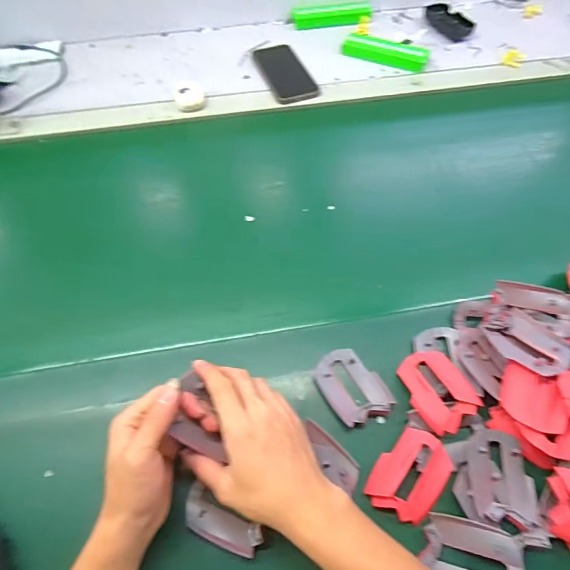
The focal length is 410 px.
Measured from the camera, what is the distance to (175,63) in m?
0.731

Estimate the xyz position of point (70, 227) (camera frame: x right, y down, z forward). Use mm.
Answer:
(-552, -149, 1046)

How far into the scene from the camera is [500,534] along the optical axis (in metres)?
0.352

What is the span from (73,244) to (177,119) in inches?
22.97

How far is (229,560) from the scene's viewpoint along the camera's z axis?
353 mm

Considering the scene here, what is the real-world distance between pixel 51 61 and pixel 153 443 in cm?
73.8

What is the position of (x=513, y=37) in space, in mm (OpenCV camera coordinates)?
(428, -464, 761)

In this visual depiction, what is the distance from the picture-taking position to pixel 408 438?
0.386 meters

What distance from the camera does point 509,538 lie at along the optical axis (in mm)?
348

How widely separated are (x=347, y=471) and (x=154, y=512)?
174mm

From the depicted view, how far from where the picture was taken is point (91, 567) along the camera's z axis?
302 millimetres

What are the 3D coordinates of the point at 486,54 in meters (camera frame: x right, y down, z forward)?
(0.359, -0.412, 0.725)

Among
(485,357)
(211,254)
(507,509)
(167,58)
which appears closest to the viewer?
(507,509)

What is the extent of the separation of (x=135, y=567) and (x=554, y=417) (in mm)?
386

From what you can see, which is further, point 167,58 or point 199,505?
point 167,58

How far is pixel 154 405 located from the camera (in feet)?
1.108

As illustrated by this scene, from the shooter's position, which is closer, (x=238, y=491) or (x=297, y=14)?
(x=238, y=491)

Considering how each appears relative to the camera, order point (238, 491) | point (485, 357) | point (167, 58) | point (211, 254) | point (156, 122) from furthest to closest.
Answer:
point (211, 254) > point (167, 58) > point (156, 122) > point (485, 357) > point (238, 491)

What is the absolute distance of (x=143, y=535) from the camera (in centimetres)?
32.6

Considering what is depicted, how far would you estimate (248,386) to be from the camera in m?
0.357

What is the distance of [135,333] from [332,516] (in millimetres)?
1068

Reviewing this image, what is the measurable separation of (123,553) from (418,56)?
0.810 m

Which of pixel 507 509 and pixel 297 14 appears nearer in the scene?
pixel 507 509
